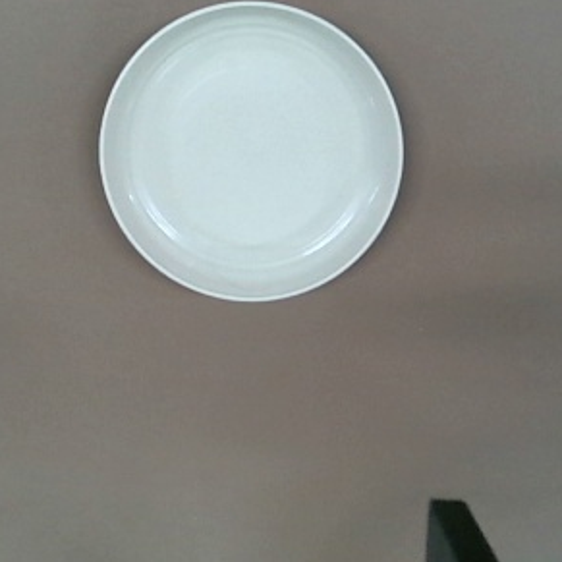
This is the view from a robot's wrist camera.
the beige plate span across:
200 millimetres
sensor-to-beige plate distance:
508 millimetres
